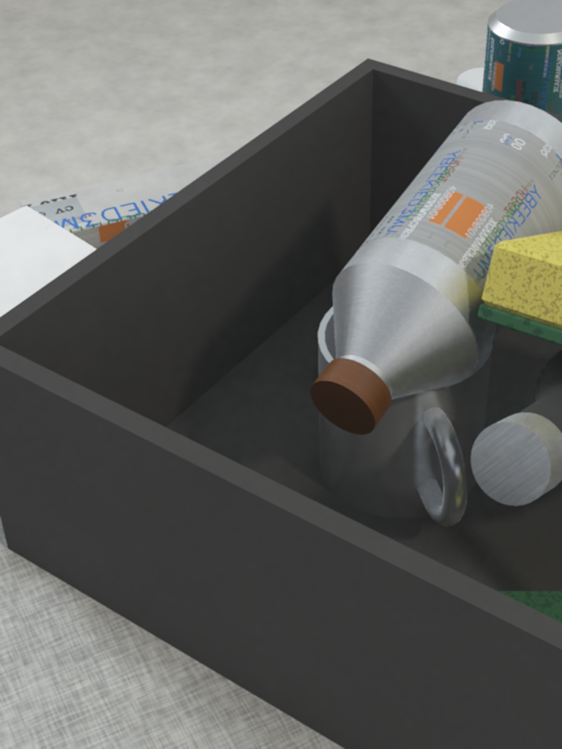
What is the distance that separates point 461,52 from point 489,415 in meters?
2.129

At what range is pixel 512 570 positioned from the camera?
22.66 inches

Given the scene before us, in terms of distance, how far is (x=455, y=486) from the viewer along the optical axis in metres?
0.542

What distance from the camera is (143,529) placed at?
1.680 feet

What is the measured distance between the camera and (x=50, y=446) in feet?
1.709

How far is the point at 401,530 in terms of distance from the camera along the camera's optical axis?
1.954 ft

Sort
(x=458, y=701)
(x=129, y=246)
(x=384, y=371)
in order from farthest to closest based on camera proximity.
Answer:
(x=129, y=246) → (x=384, y=371) → (x=458, y=701)

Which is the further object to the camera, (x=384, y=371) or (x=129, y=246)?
(x=129, y=246)

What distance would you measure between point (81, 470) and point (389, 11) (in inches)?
96.84

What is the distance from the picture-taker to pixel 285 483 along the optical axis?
24.44 inches

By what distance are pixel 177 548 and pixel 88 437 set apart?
55mm

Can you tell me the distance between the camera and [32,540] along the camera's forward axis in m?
0.577

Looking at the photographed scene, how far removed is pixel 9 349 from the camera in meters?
0.517

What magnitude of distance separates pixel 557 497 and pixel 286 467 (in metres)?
0.130

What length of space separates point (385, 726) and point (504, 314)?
16.3 cm

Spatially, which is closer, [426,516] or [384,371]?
[384,371]

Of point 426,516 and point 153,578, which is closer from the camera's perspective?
point 153,578

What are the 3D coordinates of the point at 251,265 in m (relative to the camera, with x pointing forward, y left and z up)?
(0.665, 0.015, 0.056)

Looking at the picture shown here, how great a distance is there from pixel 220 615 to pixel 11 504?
117 millimetres

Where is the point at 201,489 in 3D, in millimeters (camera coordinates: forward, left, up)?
(471, 29, -42)

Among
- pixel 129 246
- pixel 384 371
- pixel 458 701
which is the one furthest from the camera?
pixel 129 246

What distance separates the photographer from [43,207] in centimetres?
74.7

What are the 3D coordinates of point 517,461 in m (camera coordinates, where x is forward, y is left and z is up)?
(0.452, -0.082, -0.030)
